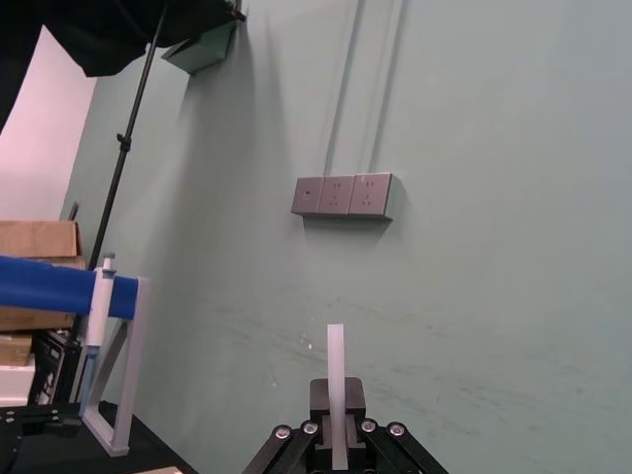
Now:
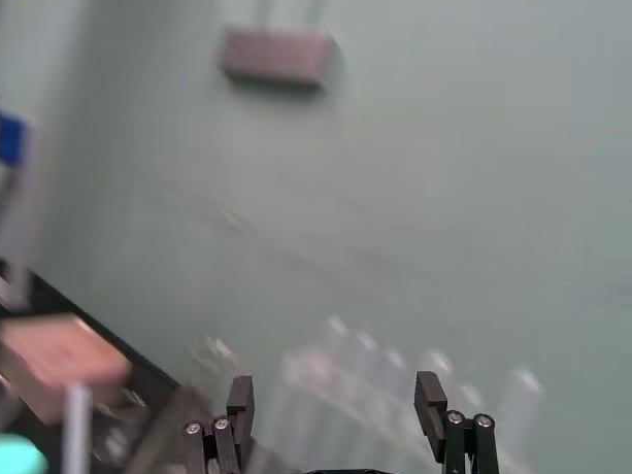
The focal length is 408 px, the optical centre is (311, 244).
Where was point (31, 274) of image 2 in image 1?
[133, 419]
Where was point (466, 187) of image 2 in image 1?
[553, 302]
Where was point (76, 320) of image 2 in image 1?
[174, 469]
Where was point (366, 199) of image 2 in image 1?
[447, 322]
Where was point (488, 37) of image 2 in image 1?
[543, 158]
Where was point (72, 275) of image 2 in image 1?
[164, 413]
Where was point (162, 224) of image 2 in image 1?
[247, 358]
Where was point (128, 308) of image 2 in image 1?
[215, 447]
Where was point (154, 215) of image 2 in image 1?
[239, 350]
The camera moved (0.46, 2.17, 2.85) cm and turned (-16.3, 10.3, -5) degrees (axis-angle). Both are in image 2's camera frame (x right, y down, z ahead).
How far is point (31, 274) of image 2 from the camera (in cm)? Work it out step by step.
Match in image 1: (133, 419)
Lens distortion: small
With the camera's turn undone = (133, 419) rotated by (16.3, -10.3, 5) degrees = (44, 285)
Shift in x = 44 - 31 = 13 px
Pixels from centre = 44 - 311 = -267 px
Depth = (focal length * move right - pixels from centre * move ahead) / shift = (408 * 0.46 - (-267) * 2.85) / 13 = (187.68 - (-760.95)) / 13 = 948.63 / 13 = 73.0 cm
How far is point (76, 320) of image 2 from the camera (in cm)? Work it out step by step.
Match in image 1: (174, 469)
Lens distortion: small
With the camera's turn undone = (174, 469) rotated by (16.3, -10.3, 5) degrees = (92, 331)
Shift in x = 92 - 76 = 16 px
Pixels from centre = 92 - 311 = -219 px
Depth = (focal length * move right - pixels from centre * move ahead) / shift = (408 * 0.46 - (-219) * 2.85) / 16 = (187.68 - (-624.15)) / 16 = 811.83 / 16 = 50.7 cm
